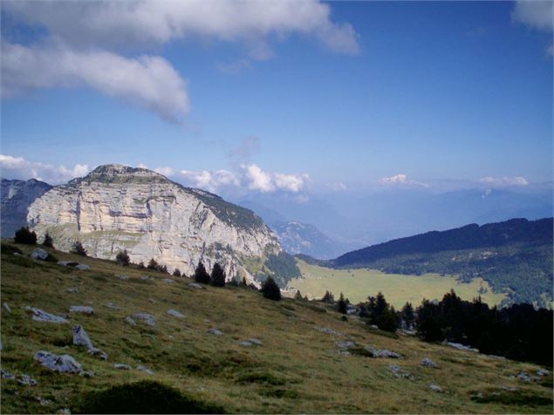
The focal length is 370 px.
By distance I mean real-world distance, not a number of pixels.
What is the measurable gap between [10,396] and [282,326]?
5008cm

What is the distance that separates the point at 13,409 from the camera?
15672 mm

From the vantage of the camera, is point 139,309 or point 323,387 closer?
point 323,387

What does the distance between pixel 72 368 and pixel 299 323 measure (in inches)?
2120

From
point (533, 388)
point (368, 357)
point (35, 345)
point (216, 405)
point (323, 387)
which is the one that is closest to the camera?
point (216, 405)

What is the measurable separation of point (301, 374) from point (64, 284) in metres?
35.3

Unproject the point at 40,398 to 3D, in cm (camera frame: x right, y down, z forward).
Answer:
(-1097, 888, 1739)

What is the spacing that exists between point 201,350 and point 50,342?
1289 cm

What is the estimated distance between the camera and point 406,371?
4519 cm

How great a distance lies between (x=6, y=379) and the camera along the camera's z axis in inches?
717

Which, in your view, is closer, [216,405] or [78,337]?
[216,405]

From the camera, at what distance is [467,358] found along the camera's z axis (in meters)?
69.2

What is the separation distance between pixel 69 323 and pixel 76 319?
2.47m

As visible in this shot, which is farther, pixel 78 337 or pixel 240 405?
pixel 78 337

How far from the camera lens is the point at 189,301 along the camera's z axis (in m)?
65.4

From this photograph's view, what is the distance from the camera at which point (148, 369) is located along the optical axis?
26.8 metres

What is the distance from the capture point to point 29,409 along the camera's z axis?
16.2 meters

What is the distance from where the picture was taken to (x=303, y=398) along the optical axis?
85.4 ft

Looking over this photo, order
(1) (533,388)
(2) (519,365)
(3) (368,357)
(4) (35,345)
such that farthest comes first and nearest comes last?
(2) (519,365) > (3) (368,357) > (1) (533,388) > (4) (35,345)

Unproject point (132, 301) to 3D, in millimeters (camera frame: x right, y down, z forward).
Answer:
(-20196, 13079, 52281)

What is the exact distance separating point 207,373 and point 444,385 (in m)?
26.9

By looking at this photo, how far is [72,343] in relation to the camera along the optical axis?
26500mm

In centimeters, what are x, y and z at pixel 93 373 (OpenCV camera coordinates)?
(-1065, 966, 2180)
